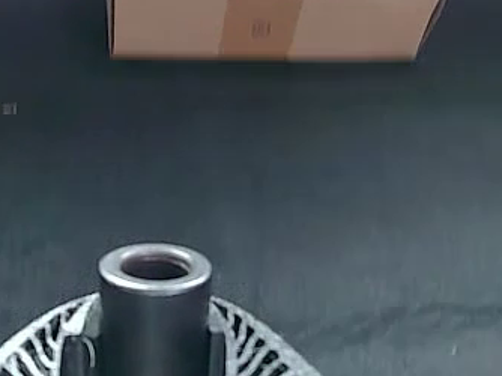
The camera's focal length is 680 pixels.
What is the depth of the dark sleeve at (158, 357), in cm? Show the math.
Physical size: about 2.0 cm
Endpoints: (97, 355), (208, 360)
Size in the image = sqrt((208 - 97)^2 + (360 - 355)^2) = 111 px
Depth = focal length * physical size / size in the image = 680 * 2.0 / 111 = 12.3 cm
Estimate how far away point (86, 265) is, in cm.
28.5
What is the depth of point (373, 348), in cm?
26.8
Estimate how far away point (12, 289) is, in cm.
27.3
